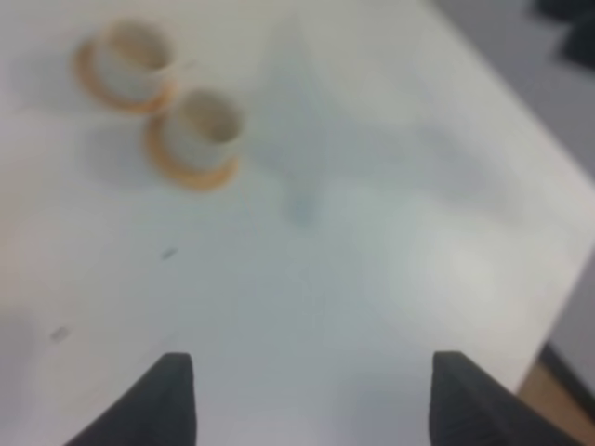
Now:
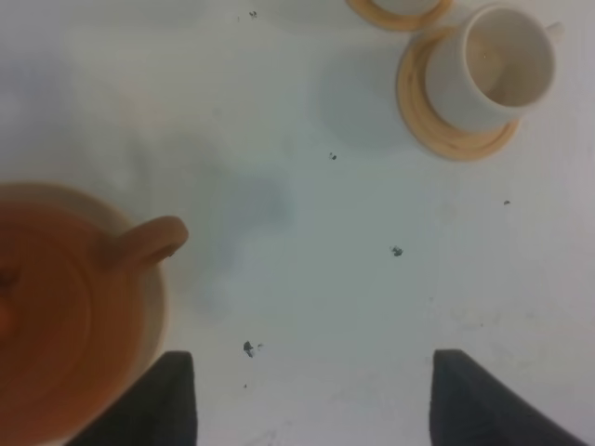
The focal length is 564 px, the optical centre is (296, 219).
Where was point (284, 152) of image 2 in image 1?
[132, 153]
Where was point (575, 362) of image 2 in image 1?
[363, 287]
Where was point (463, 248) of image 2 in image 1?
[274, 213]
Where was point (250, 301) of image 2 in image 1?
[117, 257]
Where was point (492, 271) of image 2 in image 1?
[296, 228]
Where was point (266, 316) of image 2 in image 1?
[131, 267]
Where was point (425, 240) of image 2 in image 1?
[246, 208]
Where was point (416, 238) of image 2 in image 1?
[240, 207]
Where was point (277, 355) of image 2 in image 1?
[143, 294]
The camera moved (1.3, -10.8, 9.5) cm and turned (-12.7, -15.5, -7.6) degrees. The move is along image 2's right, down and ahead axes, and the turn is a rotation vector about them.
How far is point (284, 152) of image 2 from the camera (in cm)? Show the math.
Same point in image 1: (132, 153)
Lens distortion: small
Corrected for the turn = (132, 153) rotated by (12.7, 15.5, 7.6) degrees = (303, 14)
Disparity in y = 14 − 152 = -138 px
Pixels from centre = 14 − 219 = -205 px
Depth = (focal length × move down − pixels from centre × move ahead) ÷ disparity = (564 × (-10.8) − (-205) × 9.5) ÷ (-138) = (-6091.2 − (-1947.5)) ÷ (-138) = -4143.7 ÷ (-138) = 30.0 cm
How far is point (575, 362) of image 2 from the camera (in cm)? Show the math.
Same point in image 1: (363, 287)
Lens distortion: small
Corrected for the turn = (363, 287) rotated by (12.7, 15.5, 7.6) degrees = (525, 181)
Disparity in y = 181 − 362 = -181 px
Pixels from centre = 181 − 219 = -38 px
Depth = (focal length × move down − pixels from centre × move ahead) ÷ disparity = (564 × (-10.8) − (-38) × 9.5) ÷ (-181) = (-6091.2 − (-361)) ÷ (-181) = -5730.2 ÷ (-181) = 31.7 cm
